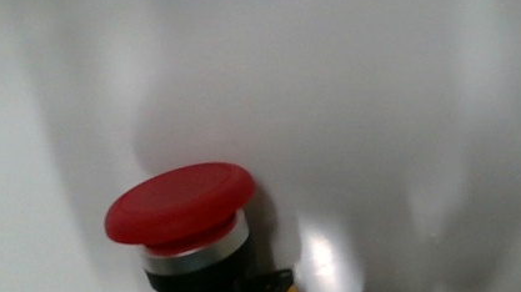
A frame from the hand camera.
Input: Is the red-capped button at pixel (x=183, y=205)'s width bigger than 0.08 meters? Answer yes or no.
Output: no
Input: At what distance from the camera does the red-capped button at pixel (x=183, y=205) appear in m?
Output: Maybe 0.114 meters.
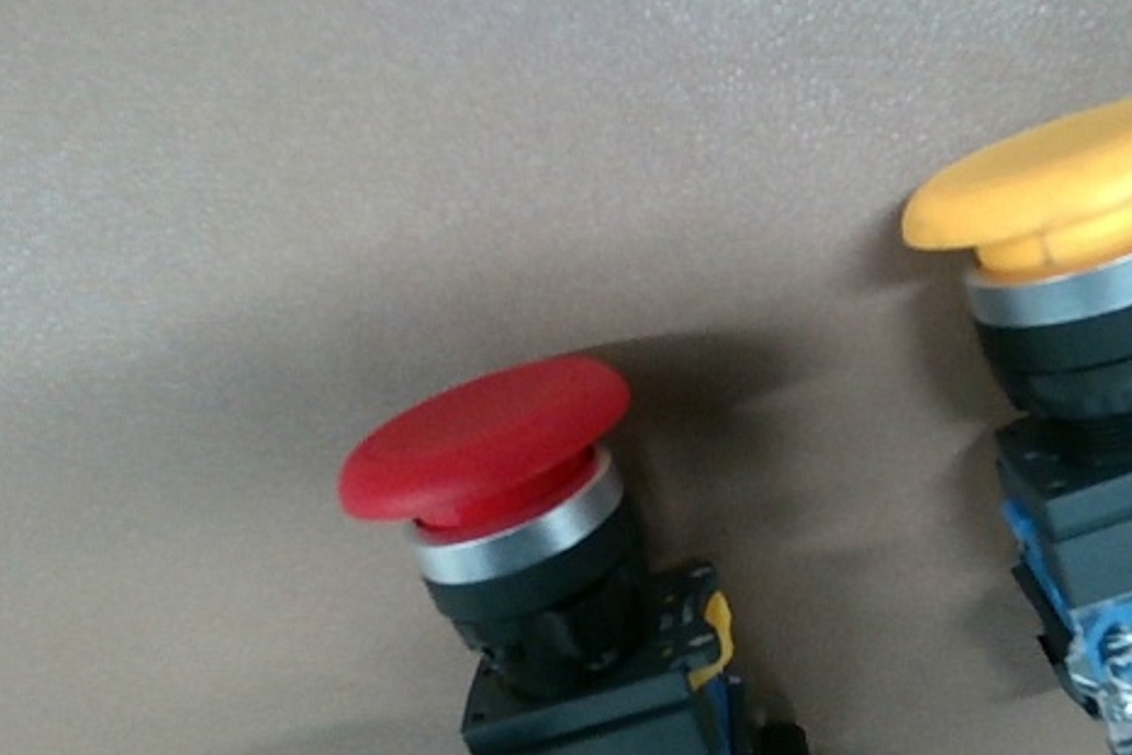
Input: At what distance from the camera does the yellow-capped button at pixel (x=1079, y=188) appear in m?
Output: Maybe 0.098 meters.
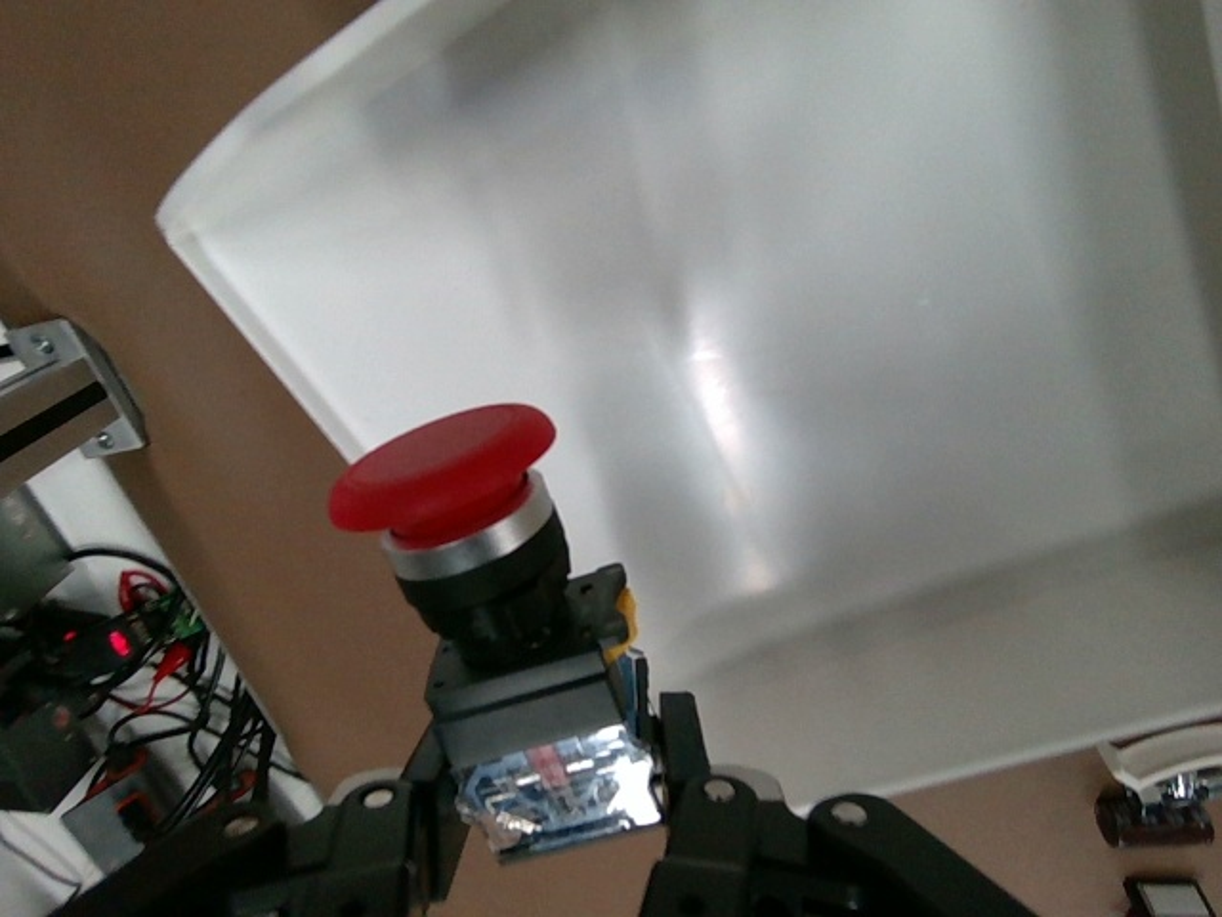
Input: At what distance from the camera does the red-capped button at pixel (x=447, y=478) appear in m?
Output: Maybe 0.112 meters.
